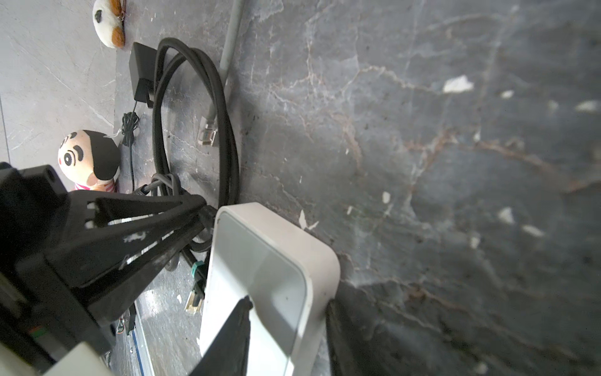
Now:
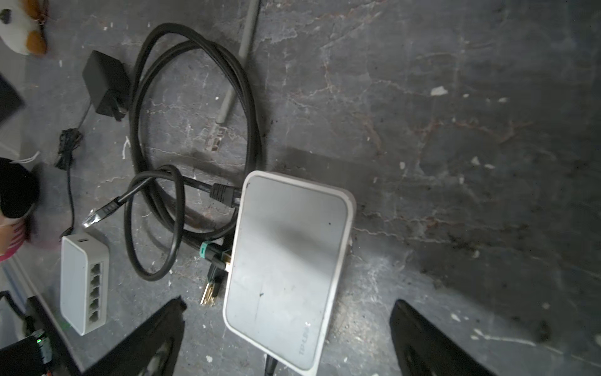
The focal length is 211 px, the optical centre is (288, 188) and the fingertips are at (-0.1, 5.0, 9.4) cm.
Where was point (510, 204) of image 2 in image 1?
[564, 310]
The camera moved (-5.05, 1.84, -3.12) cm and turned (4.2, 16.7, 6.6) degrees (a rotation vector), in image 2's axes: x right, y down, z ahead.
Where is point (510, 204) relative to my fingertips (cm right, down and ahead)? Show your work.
In image 1: (564, 310)
Lens distortion: small
With the camera's turn undone = (564, 310) rotated by (-4.2, -16.7, -6.6) degrees = (455, 273)
Disparity in y = 273 - 204 = 69 px
Pixels from centre = 273 - 188 = 85 px
Depth = (focal length * move down - pixels from centre * move ahead) / disparity = (211 * 1.84 - 85 * (-3.12)) / 69 = (388.24 - (-265.2)) / 69 = 653.44 / 69 = 9.5 cm
Right of the camera = (x - centre x) * depth / focal length = (510 - 288) * 9.5 / 211 = 10.0 cm
Down from the camera = (y - centre y) * depth / focal length = (204 - 188) * 9.5 / 211 = 0.7 cm
Offset = (right, down, depth) - fingertips = (10.0, 0.7, 9.5) - (-0.1, 5.0, 9.4) = (10.1, -4.3, 0.1) cm
Between the fingers? no
